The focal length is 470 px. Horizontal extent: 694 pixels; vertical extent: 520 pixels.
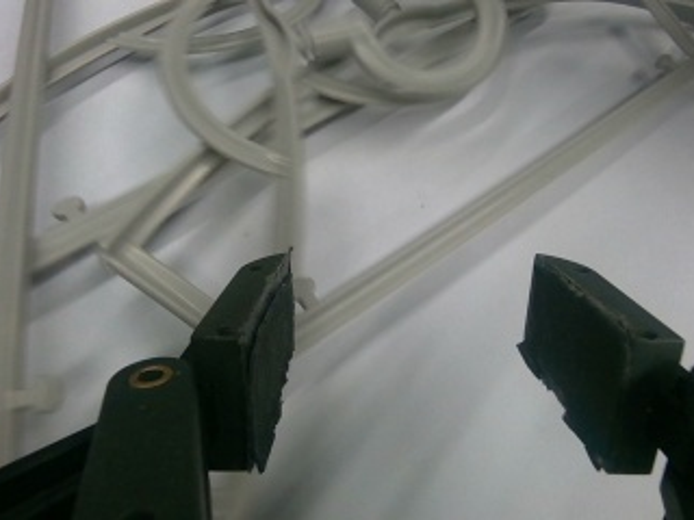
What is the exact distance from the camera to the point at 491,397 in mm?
162

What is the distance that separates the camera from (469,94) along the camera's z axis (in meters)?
0.237

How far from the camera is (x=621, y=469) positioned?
7.2 centimetres

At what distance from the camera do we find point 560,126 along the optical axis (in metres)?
0.231

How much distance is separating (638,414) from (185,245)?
0.157 meters

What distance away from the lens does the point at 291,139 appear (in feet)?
0.665

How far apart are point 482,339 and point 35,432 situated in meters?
0.148

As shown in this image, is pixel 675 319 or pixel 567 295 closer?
pixel 567 295

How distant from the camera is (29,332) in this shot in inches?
6.32

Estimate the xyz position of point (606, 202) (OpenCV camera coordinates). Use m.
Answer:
(0.119, -0.027, 0.210)

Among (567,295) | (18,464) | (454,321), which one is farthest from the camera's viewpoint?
(454,321)

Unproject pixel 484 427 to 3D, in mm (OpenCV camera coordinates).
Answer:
(47, 57, 157)

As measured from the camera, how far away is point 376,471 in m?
0.148

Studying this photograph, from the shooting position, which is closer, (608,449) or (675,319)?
(608,449)

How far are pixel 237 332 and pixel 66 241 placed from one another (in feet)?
0.429

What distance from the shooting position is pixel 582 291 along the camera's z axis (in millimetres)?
82

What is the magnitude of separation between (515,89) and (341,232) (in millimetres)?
130
